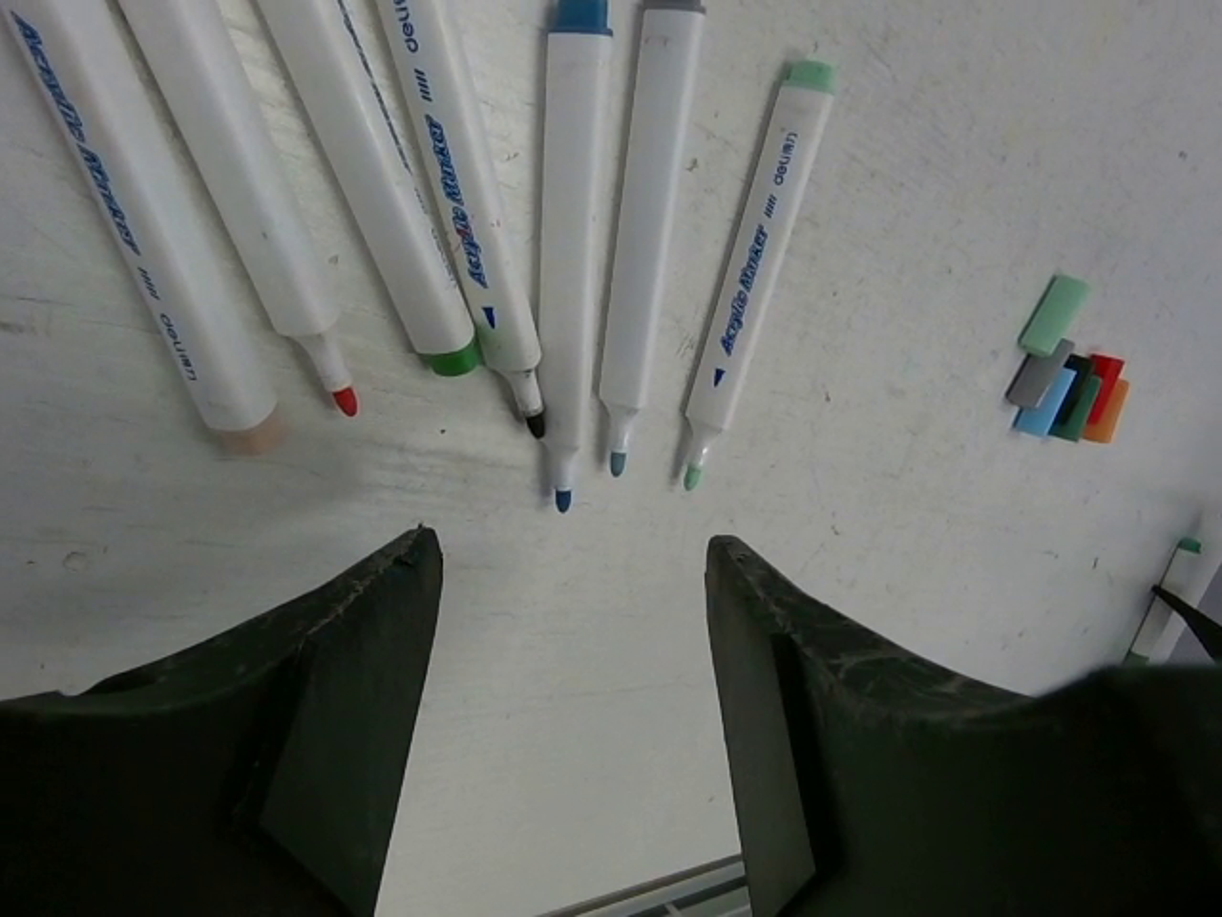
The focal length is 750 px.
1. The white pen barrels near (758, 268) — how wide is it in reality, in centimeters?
1.3 centimeters
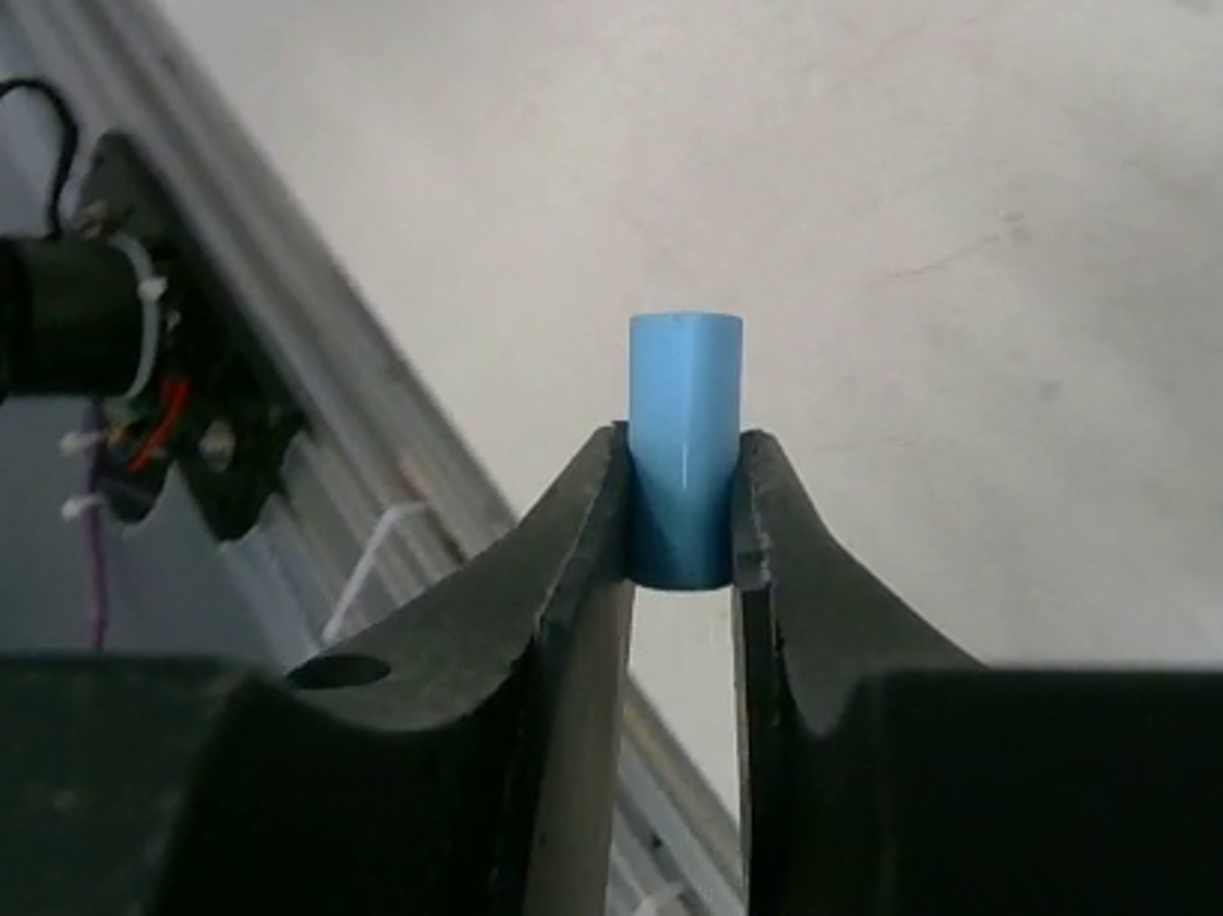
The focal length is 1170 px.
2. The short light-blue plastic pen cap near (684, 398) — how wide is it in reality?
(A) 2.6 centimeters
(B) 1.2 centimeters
(B)
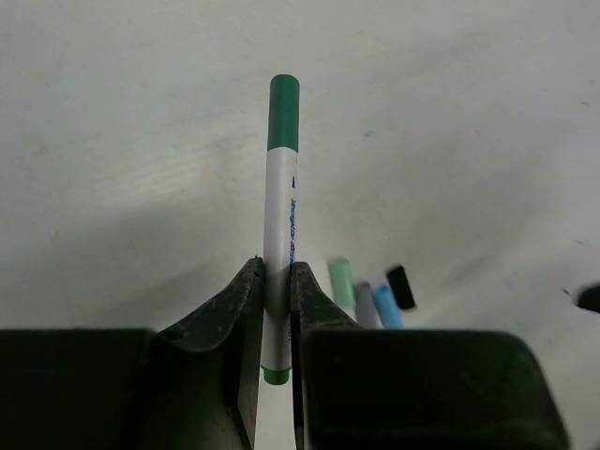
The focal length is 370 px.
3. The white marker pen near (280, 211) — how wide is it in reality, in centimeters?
1.2 centimeters
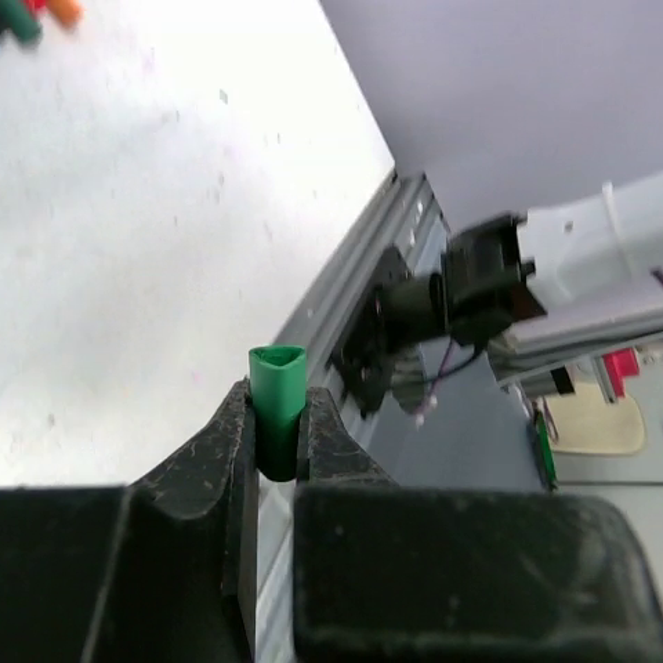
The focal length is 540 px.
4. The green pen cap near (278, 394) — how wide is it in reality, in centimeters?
1.0 centimeters
